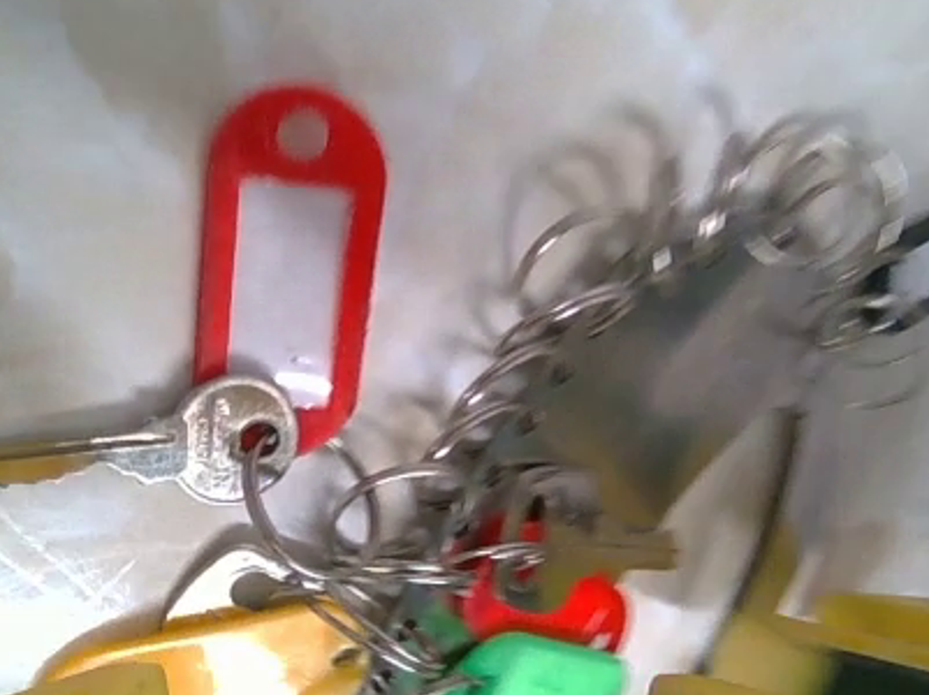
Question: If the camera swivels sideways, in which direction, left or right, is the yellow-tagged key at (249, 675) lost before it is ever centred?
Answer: right

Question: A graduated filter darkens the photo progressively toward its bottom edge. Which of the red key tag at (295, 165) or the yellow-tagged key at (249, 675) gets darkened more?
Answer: the yellow-tagged key

